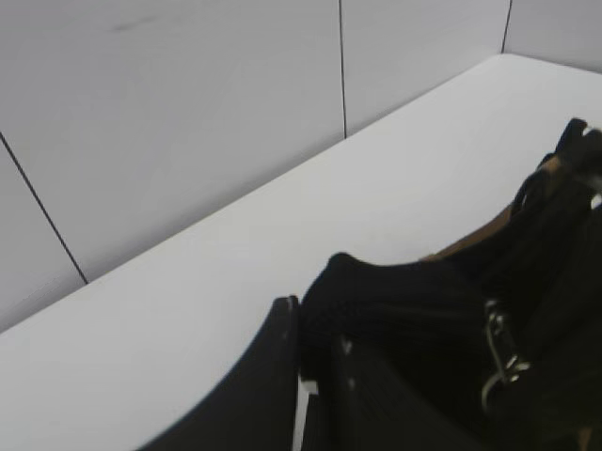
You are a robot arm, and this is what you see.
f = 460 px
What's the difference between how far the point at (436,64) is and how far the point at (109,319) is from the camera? approx. 292 mm
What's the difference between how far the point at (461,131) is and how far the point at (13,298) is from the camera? approx. 176 mm
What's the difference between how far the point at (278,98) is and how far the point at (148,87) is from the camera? approx. 104 mm
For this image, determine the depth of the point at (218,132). approx. 479 mm
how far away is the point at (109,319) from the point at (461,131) approx. 453 mm
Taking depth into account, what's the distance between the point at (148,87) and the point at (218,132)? approx. 90 mm
